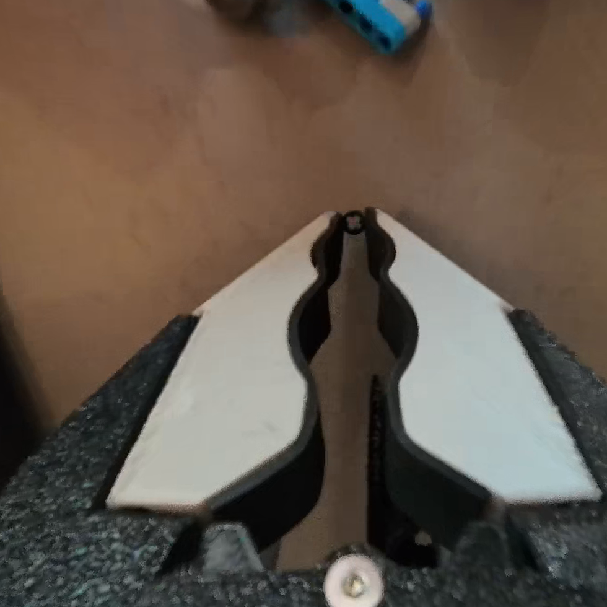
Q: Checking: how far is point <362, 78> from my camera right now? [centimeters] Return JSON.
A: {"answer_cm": 16}
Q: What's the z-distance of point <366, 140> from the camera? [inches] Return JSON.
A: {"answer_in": 7}
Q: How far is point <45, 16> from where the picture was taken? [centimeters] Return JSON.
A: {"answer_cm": 17}
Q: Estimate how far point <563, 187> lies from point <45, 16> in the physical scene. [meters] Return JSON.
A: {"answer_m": 0.18}
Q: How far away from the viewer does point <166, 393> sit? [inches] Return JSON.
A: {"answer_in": 3}
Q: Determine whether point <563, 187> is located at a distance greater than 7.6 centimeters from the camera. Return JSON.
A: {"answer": true}
